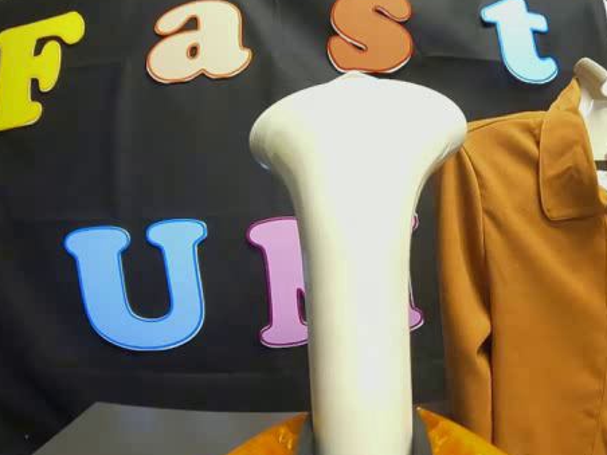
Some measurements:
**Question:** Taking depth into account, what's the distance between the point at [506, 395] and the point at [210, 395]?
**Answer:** about 743 mm

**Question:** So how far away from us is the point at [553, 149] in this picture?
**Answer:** about 385 mm

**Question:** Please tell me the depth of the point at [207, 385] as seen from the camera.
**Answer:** about 933 mm

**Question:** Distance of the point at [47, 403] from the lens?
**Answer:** about 884 mm

